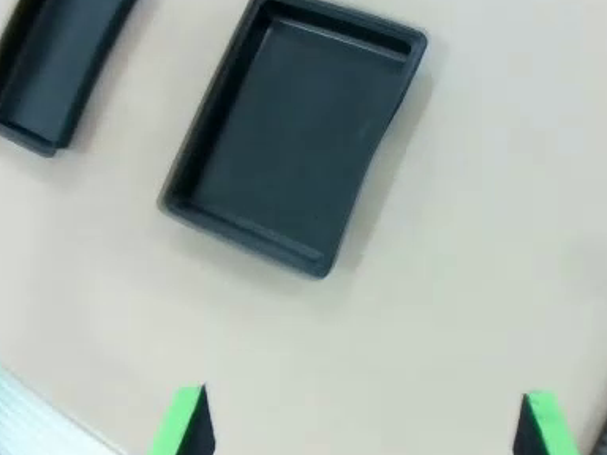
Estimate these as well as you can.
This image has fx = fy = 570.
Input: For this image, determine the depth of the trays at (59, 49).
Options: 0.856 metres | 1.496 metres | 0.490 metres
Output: 0.490 metres
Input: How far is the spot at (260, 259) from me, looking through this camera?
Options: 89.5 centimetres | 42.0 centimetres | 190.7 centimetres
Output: 42.0 centimetres
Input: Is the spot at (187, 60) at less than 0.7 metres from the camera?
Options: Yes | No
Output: Yes
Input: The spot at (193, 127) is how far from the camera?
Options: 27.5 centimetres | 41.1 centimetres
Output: 41.1 centimetres
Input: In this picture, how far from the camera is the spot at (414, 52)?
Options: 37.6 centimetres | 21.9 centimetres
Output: 37.6 centimetres
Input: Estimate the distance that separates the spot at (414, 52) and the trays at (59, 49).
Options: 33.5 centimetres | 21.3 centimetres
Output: 33.5 centimetres
